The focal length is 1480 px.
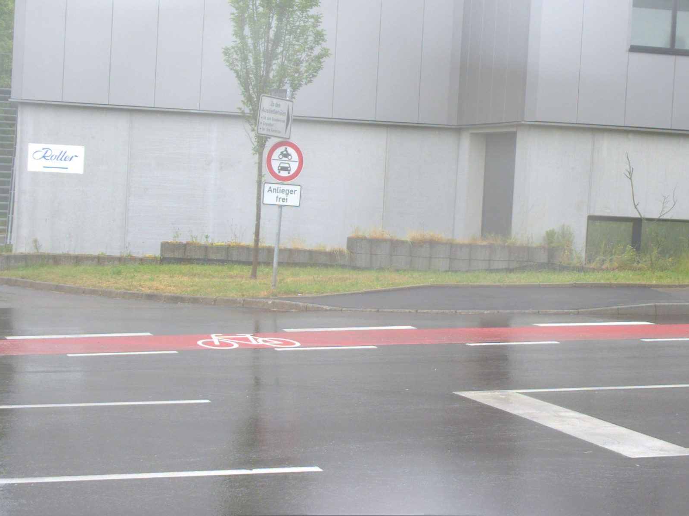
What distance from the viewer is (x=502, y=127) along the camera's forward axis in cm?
3174

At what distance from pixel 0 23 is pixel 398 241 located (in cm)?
3431

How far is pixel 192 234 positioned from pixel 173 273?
818cm

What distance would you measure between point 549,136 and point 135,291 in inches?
423

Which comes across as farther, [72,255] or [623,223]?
[623,223]

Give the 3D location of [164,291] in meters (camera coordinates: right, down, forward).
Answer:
(-2.63, 0.49, 21.54)

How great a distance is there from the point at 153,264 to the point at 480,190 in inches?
374

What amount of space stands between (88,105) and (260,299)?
13.6 metres

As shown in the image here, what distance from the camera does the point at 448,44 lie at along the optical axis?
33.7 metres

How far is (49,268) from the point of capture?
26.1 meters

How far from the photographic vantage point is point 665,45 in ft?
96.8

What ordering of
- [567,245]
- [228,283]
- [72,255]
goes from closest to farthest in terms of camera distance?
[228,283], [72,255], [567,245]

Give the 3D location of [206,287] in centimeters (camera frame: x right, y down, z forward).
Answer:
(-206, 43, 2195)

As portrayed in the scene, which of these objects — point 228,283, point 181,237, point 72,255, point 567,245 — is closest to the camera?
point 228,283

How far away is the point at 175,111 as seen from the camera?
32.8 metres

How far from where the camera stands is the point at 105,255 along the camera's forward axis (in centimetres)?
2741

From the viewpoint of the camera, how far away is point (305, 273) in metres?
26.0

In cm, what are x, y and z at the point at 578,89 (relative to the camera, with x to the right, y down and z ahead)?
(462, -331, 2909)

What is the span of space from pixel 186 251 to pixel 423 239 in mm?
4577

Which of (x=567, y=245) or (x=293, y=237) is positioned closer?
(x=567, y=245)

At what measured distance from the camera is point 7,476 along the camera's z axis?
8.12 metres

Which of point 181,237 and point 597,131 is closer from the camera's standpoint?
point 597,131

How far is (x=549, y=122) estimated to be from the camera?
95.1 feet
